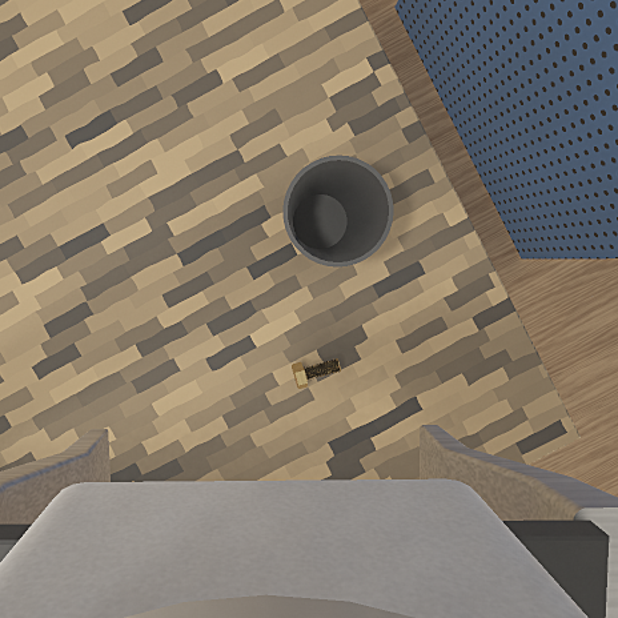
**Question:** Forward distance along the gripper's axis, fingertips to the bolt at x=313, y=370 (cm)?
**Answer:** Roughly 28.2 cm.

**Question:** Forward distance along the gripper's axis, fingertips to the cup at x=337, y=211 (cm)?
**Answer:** Roughly 29.4 cm.

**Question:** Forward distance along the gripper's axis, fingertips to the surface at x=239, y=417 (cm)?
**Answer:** Roughly 29.3 cm.

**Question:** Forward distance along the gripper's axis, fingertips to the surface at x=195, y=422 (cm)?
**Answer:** Roughly 29.2 cm.

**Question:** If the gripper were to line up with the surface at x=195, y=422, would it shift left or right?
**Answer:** Left.

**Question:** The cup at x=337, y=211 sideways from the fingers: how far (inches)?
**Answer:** Right 2.4 in.

